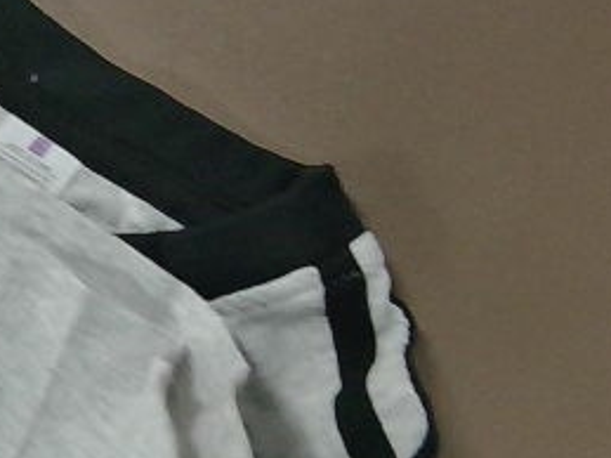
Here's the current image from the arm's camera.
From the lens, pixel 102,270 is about twenty-nine centimetres away.
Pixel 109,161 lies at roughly thirty centimetres from the camera.
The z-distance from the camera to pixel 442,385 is thirty centimetres.
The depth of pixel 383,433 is twenty-nine centimetres.
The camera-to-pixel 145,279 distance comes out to twenty-nine centimetres.
